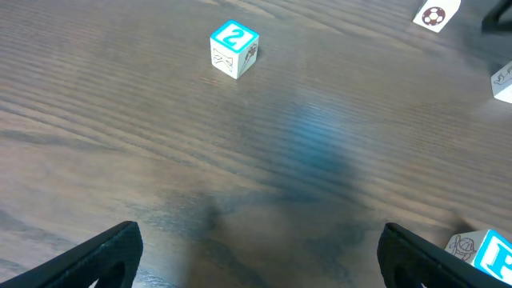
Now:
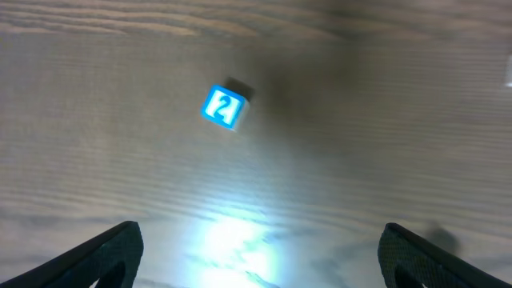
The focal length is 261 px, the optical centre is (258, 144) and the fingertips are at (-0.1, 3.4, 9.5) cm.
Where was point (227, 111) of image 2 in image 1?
[238, 40]
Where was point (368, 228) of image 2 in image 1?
[376, 204]
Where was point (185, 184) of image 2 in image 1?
[162, 117]
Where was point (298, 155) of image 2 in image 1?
[300, 113]
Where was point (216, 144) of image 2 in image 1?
[211, 85]
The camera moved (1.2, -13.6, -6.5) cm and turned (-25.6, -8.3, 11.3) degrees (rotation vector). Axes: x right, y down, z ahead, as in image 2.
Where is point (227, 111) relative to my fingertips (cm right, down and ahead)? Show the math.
Match in image 1: (238, 40)
Lens distortion: small
Without the rotation = (238, 40) rotated by (25.6, 8.3, -11.3) degrees = (235, -131)
Parallax in y = -131 − 111 = -242 px
Pixels from centre = -131 − 144 = -275 px
Depth = (focal length × move down − pixels from centre × move ahead) / parallax = (261 × (-13.6) − (-275) × (-6.5)) / (-242) = (-3549.6 − 1787.5) / (-242) = -5337.1 / (-242) = 22.1 cm
Right of the camera = (x − centre x) × depth / focal length = (227 − 258) × 22.1 / 261 = -2.6 cm
Down from the camera = (y − centre y) × depth / focal length = (111 − 144) × 22.1 / 261 = -2.8 cm
Offset = (right, down, depth) − fingertips = (-2.6, -2.8, 22.1) − (-0.1, 3.4, 9.5) = (-2.5, -6.2, 12.6) cm
Between the fingers? no
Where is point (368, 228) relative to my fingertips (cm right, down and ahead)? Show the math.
Match in image 1: (376, 204)
Lens distortion: small
Without the rotation = (376, 204) rotated by (25.6, 8.3, -11.3) degrees = (427, 55)
Parallax in y = 55 − 228 = -173 px
Pixels from centre = 55 − 144 = -89 px
Depth = (focal length × move down − pixels from centre × move ahead) / parallax = (261 × (-13.6) − (-89) × (-6.5)) / (-173) = (-3549.6 − 578.5) / (-173) = -4128.1 / (-173) = 23.9 cm
Right of the camera ≈ 10.2 cm
Down from the camera ≈ 7.8 cm
Offset = (right, down, depth) − fingertips = (10.2, 7.8, 23.9) − (-0.1, 3.4, 9.5) = (10.3, 4.4, 14.4) cm
Between the fingers? no
